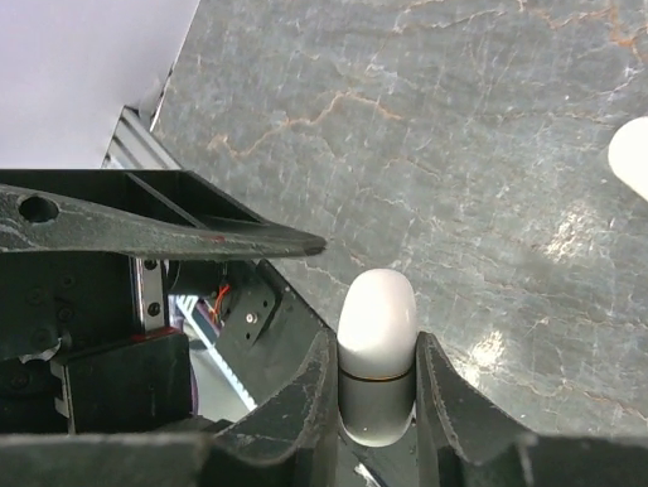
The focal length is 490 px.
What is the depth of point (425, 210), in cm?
38.5
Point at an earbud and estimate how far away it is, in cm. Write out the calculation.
Position in the image: (378, 327)
Opposite edges: (376, 270), (376, 445)
Size in the image = 445 - 270 = 175 px
Real size ≈ 5.0 cm
Depth = focal length * real size / size in the image = 490 * 5.0 / 175 = 14.0 cm
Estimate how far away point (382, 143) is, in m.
0.412
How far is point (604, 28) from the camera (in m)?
0.313
